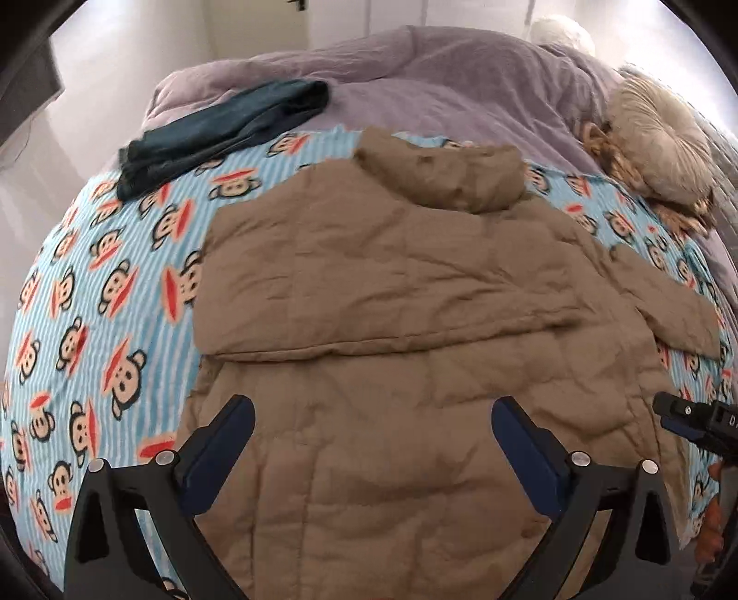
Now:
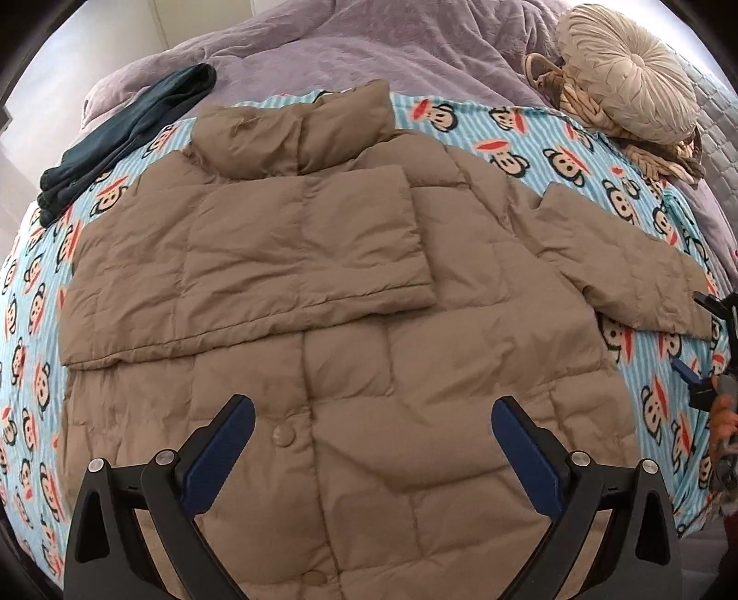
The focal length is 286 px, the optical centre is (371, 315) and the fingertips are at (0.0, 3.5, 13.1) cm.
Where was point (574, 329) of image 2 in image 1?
[646, 342]
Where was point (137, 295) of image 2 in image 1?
[363, 287]
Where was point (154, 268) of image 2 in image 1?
[372, 264]
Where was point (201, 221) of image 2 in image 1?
[414, 234]
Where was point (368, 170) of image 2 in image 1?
[526, 222]
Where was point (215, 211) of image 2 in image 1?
[424, 228]
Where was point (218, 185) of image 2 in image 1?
[410, 205]
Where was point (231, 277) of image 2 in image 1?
[461, 287]
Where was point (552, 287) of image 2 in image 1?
[632, 315]
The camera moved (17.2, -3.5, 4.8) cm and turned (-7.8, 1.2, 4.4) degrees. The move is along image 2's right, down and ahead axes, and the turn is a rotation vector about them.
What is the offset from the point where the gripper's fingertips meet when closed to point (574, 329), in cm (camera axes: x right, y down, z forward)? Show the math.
Same point in image 1: (646, 342)
Lens distortion: too large to triangulate
Depth ≈ 18.6 cm
Right of the camera ≈ 16.2 cm
Down from the camera ≈ 1.1 cm
From the fingertips = (right, down, depth) − fingertips = (16.2, 1.1, 18.6) − (0.0, 3.5, 13.1) = (16.2, -2.4, 5.5) cm
Is that point where the fingertips would close? no
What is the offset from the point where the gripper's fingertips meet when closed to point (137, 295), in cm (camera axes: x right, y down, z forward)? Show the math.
Same point in image 1: (363, 287)
Lens distortion: too large to triangulate
Depth ≈ 17.0 cm
Right of the camera ≈ -18.5 cm
Down from the camera ≈ -1.6 cm
From the fingertips = (right, down, depth) − fingertips = (-18.5, -1.6, 17.0) − (0.0, 3.5, 13.1) = (-18.5, -5.1, 3.9) cm
Is that point where the fingertips would close? no
